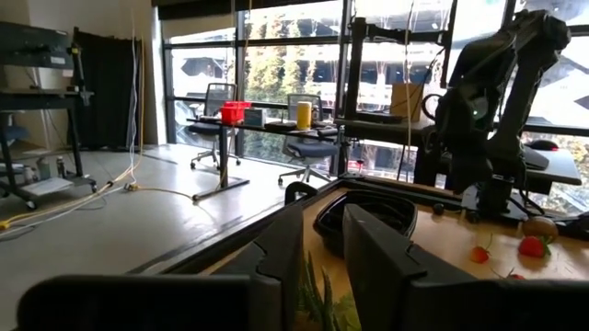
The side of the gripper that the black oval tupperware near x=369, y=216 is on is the right.
